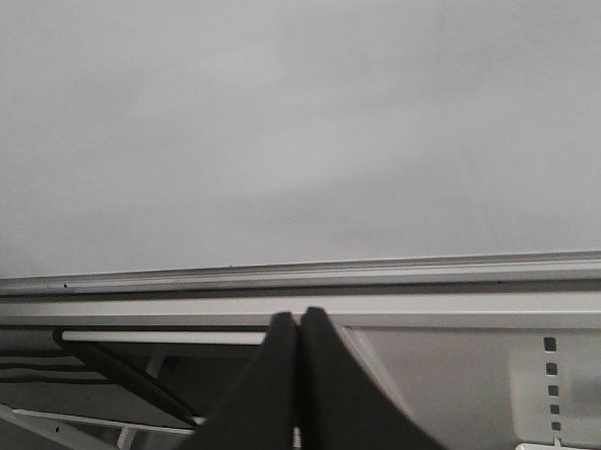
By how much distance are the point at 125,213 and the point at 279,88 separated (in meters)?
0.14

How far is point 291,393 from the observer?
0.262ft

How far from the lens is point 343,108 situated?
0.20 meters

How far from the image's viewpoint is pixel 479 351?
1.187 ft

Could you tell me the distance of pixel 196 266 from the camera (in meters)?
0.33

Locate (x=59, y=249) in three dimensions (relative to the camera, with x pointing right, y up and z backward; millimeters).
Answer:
(-167, -17, -349)

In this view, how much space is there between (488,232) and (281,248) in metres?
0.11

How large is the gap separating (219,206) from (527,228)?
0.15 meters

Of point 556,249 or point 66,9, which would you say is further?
point 556,249

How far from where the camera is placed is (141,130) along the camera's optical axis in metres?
0.23

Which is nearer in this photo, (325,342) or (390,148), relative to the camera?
(325,342)

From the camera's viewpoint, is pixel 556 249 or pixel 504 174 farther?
pixel 556 249

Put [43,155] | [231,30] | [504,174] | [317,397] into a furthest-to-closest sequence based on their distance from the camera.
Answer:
[43,155] → [504,174] → [231,30] → [317,397]

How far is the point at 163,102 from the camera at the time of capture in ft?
0.71

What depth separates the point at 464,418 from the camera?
484 mm

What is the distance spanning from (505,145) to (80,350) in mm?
489

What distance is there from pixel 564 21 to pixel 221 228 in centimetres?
19.5

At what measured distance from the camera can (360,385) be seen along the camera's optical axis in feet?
0.27

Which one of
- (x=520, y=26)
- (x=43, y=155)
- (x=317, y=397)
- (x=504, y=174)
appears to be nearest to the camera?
(x=317, y=397)

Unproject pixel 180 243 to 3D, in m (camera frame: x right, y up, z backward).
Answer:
(-0.075, -0.012, -0.311)

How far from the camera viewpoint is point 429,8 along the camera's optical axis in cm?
16.2

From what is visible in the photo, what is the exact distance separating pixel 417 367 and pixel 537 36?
30.5 cm

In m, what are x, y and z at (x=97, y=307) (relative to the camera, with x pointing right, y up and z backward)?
(-0.171, -0.070, -0.426)
